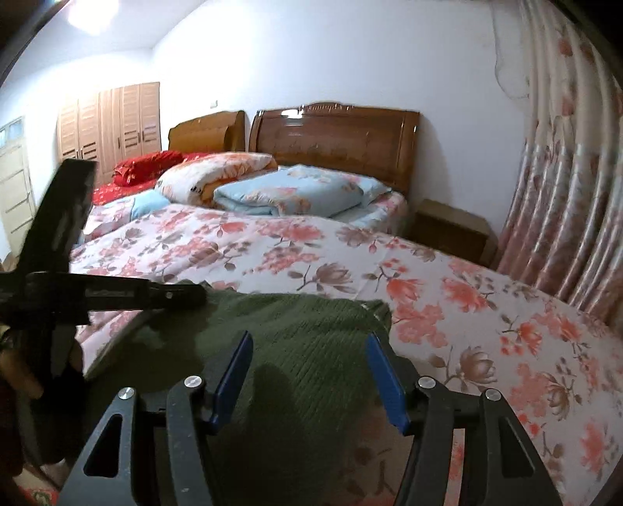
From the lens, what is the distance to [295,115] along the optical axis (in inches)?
66.46

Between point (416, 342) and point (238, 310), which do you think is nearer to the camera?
point (238, 310)

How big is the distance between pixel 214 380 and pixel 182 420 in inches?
0.89

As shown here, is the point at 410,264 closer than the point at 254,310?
No

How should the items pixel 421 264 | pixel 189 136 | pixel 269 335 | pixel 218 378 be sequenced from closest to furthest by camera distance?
pixel 218 378, pixel 269 335, pixel 421 264, pixel 189 136

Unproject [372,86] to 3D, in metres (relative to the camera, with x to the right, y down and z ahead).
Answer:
(0.448, -1.327, 1.303)

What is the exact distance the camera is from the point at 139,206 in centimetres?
95.9

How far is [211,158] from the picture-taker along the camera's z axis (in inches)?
48.37

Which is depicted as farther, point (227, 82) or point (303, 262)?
point (227, 82)

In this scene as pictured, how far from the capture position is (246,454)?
0.080 metres

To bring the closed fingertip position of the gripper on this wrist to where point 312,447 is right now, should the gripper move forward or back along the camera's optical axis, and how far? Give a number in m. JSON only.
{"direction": "back", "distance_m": 0.044}

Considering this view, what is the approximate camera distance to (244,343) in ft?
0.332

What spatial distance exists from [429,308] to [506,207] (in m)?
1.508

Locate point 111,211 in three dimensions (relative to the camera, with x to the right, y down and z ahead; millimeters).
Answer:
(-1045, -316, 915)

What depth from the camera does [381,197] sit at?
53.13 inches

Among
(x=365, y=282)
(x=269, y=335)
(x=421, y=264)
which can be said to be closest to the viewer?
(x=269, y=335)

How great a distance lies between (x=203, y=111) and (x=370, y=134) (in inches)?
89.08

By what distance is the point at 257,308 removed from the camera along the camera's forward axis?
0.588ft

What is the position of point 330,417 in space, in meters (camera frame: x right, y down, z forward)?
(0.010, 0.069, 0.098)

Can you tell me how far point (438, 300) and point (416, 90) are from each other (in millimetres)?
1621

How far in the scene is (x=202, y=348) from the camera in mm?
142

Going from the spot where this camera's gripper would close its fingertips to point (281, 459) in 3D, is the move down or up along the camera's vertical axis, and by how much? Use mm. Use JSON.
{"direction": "down", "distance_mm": 45}

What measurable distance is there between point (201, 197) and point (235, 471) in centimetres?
120.5

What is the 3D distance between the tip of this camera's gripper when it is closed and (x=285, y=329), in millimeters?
25

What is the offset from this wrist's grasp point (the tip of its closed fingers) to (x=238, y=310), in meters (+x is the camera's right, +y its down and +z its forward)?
(-0.056, -0.007, 0.050)

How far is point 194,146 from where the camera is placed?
2411 millimetres

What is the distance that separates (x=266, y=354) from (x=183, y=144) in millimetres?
3398
